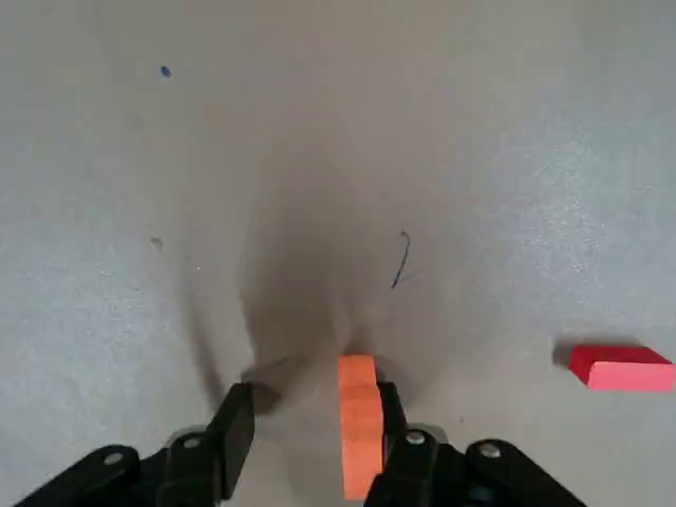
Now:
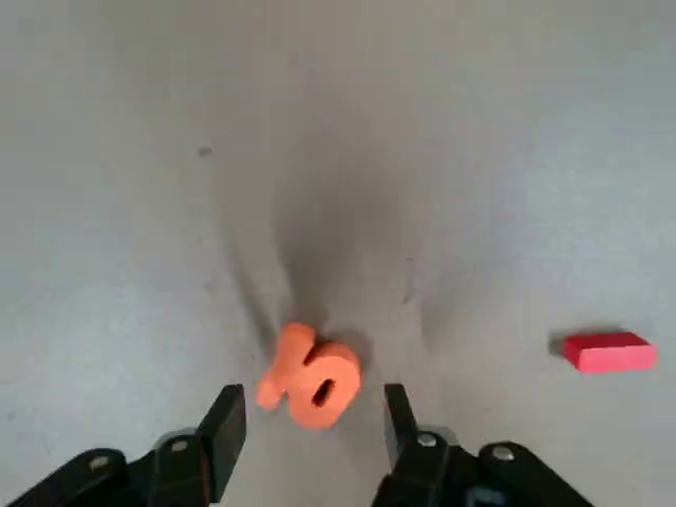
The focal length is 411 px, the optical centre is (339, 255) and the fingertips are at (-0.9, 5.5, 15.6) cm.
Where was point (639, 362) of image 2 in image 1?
[655, 381]
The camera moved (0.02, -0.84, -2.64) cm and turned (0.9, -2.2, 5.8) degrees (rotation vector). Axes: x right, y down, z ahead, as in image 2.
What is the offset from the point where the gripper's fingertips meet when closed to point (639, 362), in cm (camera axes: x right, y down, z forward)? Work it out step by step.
Same point in image 1: (655, 381)
Lens distortion: small
Corrected for the turn = (655, 381) rotated by (-0.9, 2.2, -5.8) degrees = (694, 358)
Disparity in x = 694 − 639 = 55 px
Pixels from centre = 694 − 339 = 355 px
Depth = (focal length × move right − pixels from centre × move ahead) / disparity = (411 × 0.02 − 355 × (-2.64)) / 55 = (8.22 − (-937.2)) / 55 = 945.42 / 55 = 17.2 cm
Right of the camera ≈ 12.7 cm
Down from the camera ≈ 4.6 cm
From the fingertips = (right, down, depth) − fingertips = (12.7, 4.6, 17.2) − (-0.9, 5.5, 15.6) = (13.6, -0.9, 1.6) cm
If I closed now, would that point be between the fingertips? no
